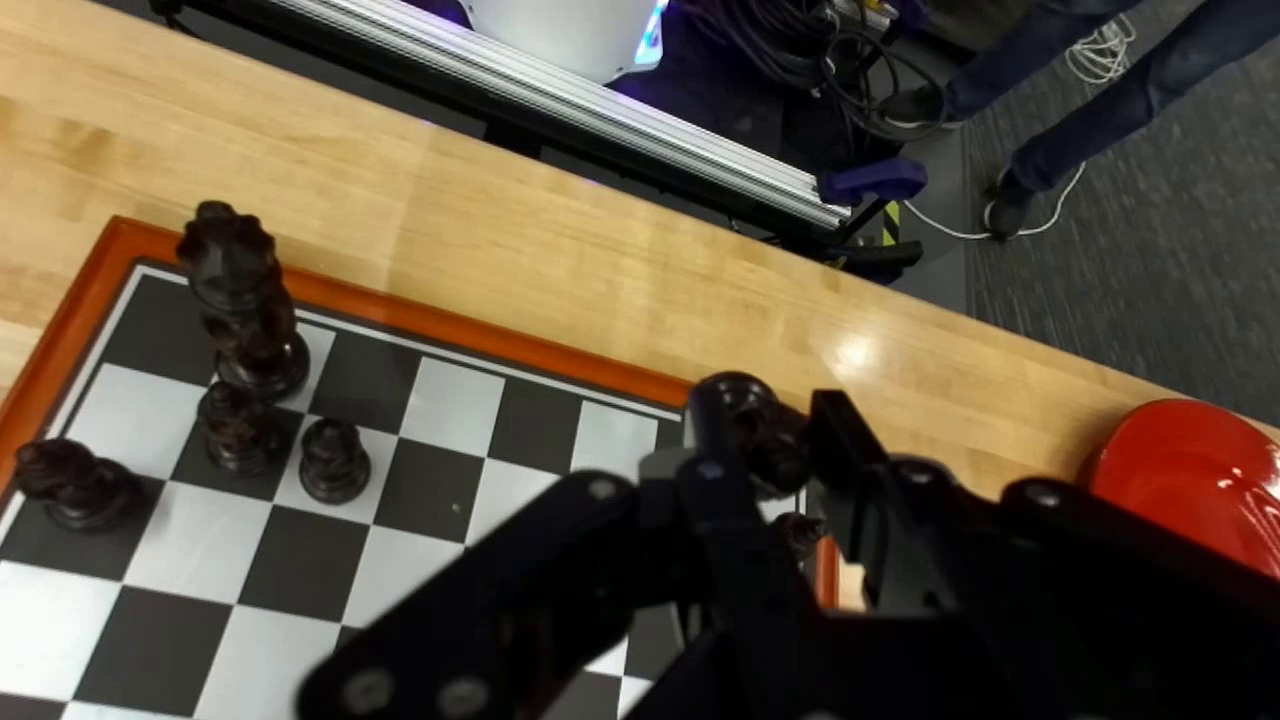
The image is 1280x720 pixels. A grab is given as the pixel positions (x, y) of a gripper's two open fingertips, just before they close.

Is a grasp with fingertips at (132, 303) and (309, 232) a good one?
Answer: Yes

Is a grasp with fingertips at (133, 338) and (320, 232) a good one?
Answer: Yes

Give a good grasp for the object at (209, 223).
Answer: [[159, 315], [299, 246]]

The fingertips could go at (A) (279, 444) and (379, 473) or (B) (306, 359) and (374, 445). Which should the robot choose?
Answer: A

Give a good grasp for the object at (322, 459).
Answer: [[318, 507], [343, 413]]

